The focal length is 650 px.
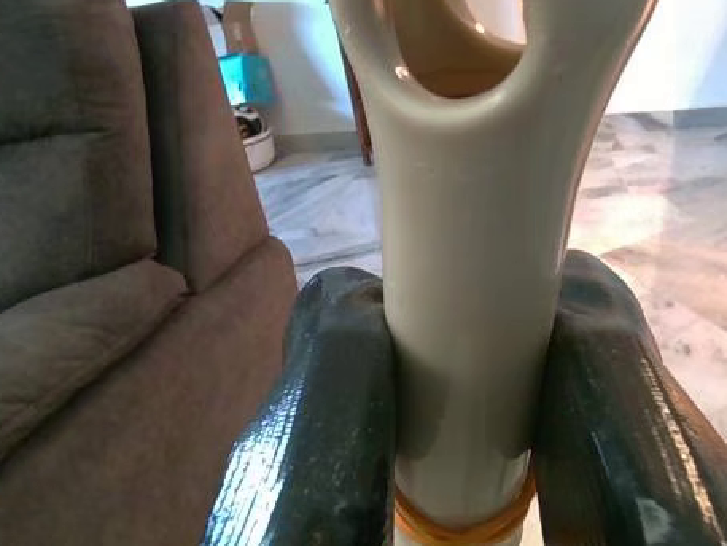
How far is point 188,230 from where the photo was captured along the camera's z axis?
0.88m

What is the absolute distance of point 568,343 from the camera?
7.4 cm

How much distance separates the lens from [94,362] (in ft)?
2.49

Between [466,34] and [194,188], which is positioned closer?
[466,34]

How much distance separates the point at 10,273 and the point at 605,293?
2.879ft

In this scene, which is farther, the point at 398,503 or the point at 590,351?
the point at 398,503

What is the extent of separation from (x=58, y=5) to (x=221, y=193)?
292 mm

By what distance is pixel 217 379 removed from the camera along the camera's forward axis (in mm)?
895

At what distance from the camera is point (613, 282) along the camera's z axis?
0.09 metres

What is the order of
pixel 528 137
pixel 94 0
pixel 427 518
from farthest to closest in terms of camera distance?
pixel 94 0, pixel 427 518, pixel 528 137

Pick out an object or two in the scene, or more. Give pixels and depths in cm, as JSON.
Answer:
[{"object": "cream broom handle", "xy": [473, 201], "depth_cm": 6.2}]

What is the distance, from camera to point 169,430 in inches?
32.69

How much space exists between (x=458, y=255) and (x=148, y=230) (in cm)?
84.0

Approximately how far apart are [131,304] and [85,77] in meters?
0.28

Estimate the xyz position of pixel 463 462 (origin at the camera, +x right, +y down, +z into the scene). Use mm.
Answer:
(13, 25, 86)

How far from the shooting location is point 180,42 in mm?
863

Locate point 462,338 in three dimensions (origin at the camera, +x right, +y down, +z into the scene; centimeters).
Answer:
(1.1, 0.7, 7.2)

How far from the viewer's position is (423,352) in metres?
0.08
